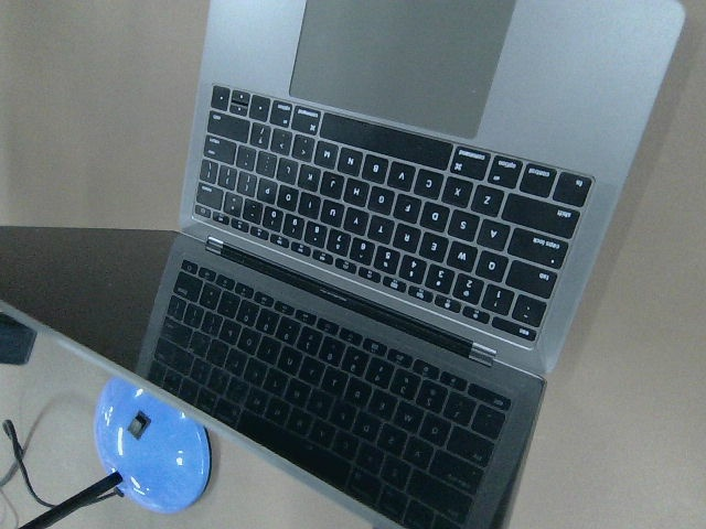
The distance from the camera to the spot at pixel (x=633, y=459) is 29.7 cm.
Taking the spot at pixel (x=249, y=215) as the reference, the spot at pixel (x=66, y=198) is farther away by 10.6 cm.
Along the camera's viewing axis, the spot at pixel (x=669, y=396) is 28.4 cm out.
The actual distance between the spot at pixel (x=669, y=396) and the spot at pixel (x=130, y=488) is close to 45.5 cm.
